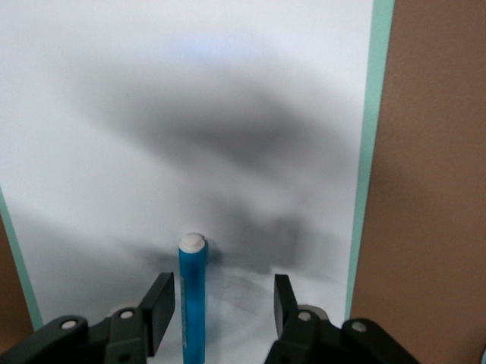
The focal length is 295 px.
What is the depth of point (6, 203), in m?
0.178
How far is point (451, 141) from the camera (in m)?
0.159
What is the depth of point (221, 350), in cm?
20.9
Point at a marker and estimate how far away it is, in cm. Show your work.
Location: (193, 304)
Edge pixels: (181, 298), (205, 298)
Span in the image = 205 - 181 = 24 px
Actual span ≈ 1.5 cm
Depth = focal length · actual span / span in the image = 295 · 1.5 / 24 = 18.4 cm
